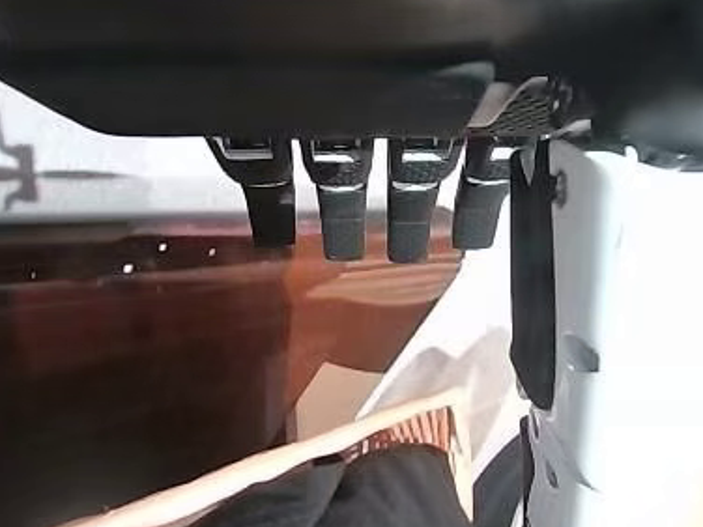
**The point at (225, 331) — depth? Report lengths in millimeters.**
It's about 299 millimeters away.

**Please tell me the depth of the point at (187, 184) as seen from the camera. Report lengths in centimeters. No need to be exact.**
Roughly 60 centimeters.

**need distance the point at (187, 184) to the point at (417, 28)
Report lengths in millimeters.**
Just about 569 millimeters.

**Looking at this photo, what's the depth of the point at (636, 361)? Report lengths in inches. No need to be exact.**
It's 2 inches away.

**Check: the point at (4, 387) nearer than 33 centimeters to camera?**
yes

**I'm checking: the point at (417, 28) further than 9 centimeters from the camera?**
no

